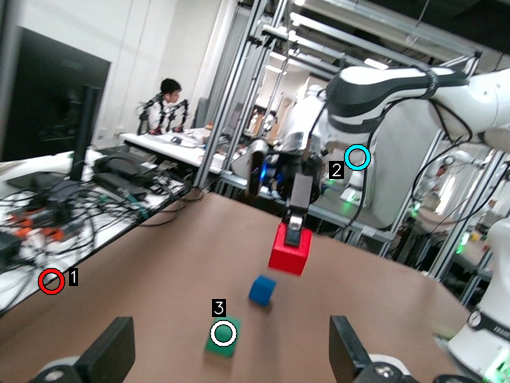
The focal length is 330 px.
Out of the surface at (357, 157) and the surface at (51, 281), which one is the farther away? The farther one is the surface at (357, 157).
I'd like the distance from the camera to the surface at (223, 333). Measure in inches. That's 22.9 inches.
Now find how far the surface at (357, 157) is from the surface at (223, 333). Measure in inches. Around 17.7 inches.
